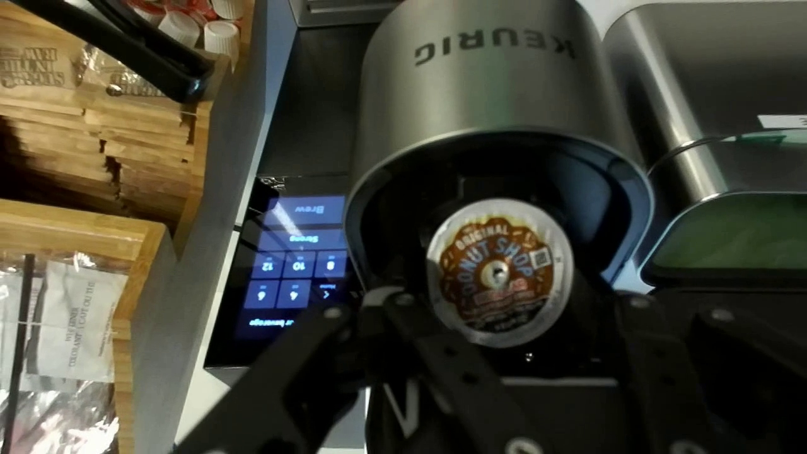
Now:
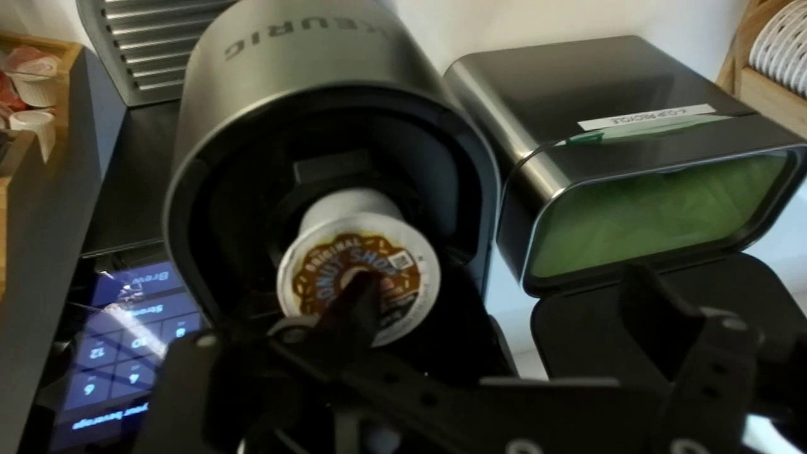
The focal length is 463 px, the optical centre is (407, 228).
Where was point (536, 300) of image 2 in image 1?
[650, 288]
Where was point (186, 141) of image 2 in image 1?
[375, 147]
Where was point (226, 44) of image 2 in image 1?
[417, 42]
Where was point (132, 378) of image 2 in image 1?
[292, 295]
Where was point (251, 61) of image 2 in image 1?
[441, 78]
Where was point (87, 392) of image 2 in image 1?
[260, 298]
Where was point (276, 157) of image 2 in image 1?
[446, 169]
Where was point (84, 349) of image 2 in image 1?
[258, 261]
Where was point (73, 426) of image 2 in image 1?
[250, 322]
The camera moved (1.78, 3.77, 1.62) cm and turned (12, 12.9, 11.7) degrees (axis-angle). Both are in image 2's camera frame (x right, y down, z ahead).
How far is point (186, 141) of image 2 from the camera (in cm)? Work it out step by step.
In image 1: (375, 147)
Lens distortion: small
Corrected for the turn = (375, 147) rotated by (-12, -12.9, -11.7) degrees = (262, 262)
Disparity in y = 262 - 141 = 121 px
Pixels from centre = 262 - 228 = 34 px
Depth = (focal length * move down - pixels from centre * move ahead) / disparity = (463 * 3.77 - 34 * 1.62) / 121 = (1745.51 - 55.08) / 121 = 1690.43 / 121 = 14.0 cm
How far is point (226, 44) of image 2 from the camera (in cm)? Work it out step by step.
In image 1: (417, 42)
Lens distortion: small
Corrected for the turn = (417, 42) rotated by (-12, -12.9, -11.7) degrees = (287, 156)
Disparity in y = 156 - 44 = 112 px
Pixels from centre = 156 - 228 = -72 px
Depth = (focal length * move down - pixels from centre * move ahead) / disparity = (463 * 3.77 - (-72) * 1.62) / 112 = (1745.51 - (-116.64)) / 112 = 1862.15 / 112 = 16.6 cm
